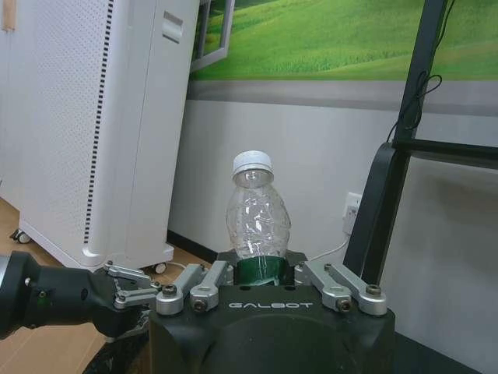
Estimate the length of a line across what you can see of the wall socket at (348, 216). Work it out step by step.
True size ~ 12.3 cm
Opposite edges: (345, 232), (355, 193)
Size in pixels = sqrt((355 - 345)**2 + (232 - 193)**2) = 40 px
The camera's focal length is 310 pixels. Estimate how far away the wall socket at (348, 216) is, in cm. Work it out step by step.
Distance = focal length * true size / size in pixels = 310 * 12.3 / 40 = 95.3 cm
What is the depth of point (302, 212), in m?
1.054
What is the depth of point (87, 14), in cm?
85.7
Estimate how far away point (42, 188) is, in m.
1.054
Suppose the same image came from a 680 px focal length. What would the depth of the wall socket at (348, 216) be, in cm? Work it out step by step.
Distance = focal length * true size / size in pixels = 680 * 12.3 / 40 = 209.1 cm
